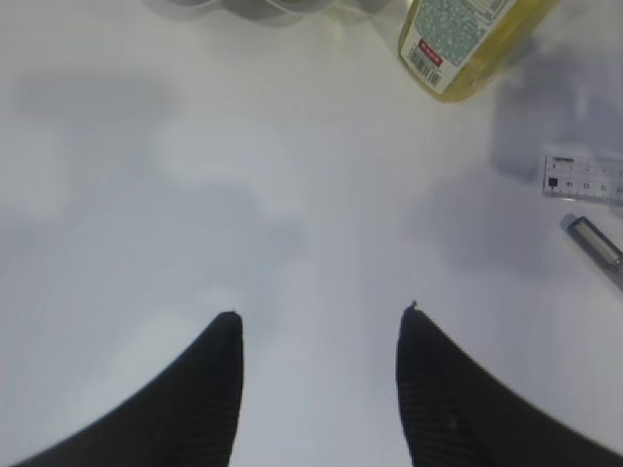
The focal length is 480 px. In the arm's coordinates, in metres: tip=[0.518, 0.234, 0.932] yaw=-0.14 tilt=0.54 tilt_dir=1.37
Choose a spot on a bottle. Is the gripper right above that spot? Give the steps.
Bottle: at (455, 43)
Where the gripper would land: (305, 319)
Gap right in the image ≈ 0.075 m
Gap up in the image ≈ 0.143 m
Image right, in the arm's axes = (cos(yaw), sin(yaw)) = (cos(-0.14), sin(-0.14)) = (0.990, -0.140)
Image up, in the arm's axes = (-sin(yaw), cos(yaw)) = (0.140, 0.990)
Move = gap right × image right + gap up × image up = 0.075 × (0.990, -0.140) + 0.143 × (0.140, 0.990) = (0.094, 0.131) m
Target = tip + move = (0.518, 0.234) + (0.094, 0.131) = (0.612, 0.365) m
Length of the move = √(0.094² + 0.131²) = 0.161 m
Lined up (within 0.02 m)? 0.161 ≥ 0.02, so no
